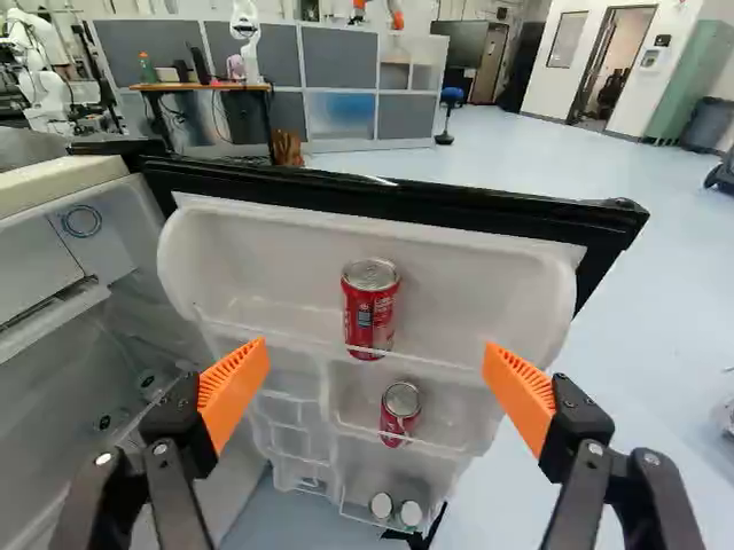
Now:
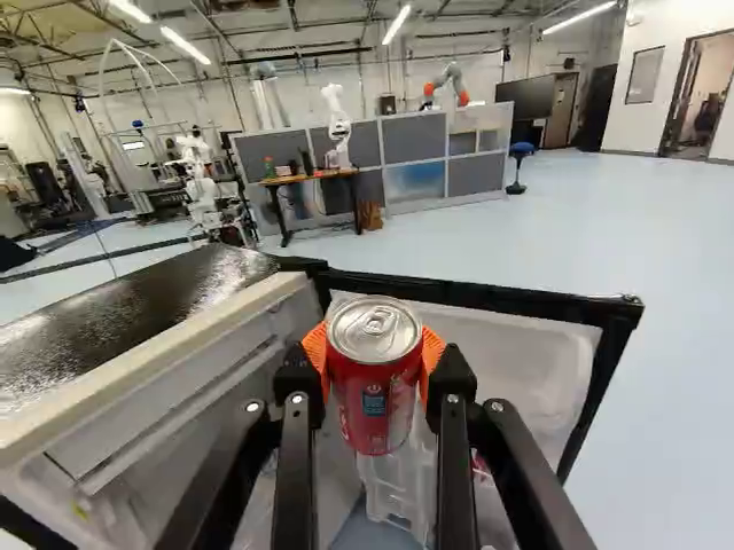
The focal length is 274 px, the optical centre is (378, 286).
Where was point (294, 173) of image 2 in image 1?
[183, 80]
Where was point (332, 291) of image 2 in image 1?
[176, 194]
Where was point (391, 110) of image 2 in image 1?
[314, 17]
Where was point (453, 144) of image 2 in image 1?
[384, 76]
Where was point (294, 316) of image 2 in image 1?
[127, 247]
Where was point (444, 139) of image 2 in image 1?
[375, 66]
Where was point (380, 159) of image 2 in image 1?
[300, 79]
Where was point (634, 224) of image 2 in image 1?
[543, 182]
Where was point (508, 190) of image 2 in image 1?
[437, 140]
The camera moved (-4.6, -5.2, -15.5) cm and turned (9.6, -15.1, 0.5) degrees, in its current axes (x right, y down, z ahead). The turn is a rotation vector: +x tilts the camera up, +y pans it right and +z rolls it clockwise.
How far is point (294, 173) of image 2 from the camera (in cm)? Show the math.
Same point in image 1: (183, 80)
Lens distortion: small
Corrected for the turn = (183, 80) rotated by (-9.6, 15.1, -0.5) degrees = (287, 165)
Parallax in y = 165 - 173 = -8 px, too small to triangulate
Estimated depth ≈ 311.7 cm
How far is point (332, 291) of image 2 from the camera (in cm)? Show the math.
Same point in image 1: (176, 194)
Lens distortion: small
Corrected for the turn = (176, 194) rotated by (-9.6, 15.1, -0.5) degrees = (276, 253)
Parallax in x = 276 - 332 = -56 px
Pixels from centre = 276 - 378 = -102 px
Depth = (focal length · move right - pixels from centre · move ahead) / parallax = (274 · (-4.6) - (-102) · (-15.5)) / (-56) = (-1260.4 - 1581) / (-56) = -2841.4 / (-56) = 50.7 cm
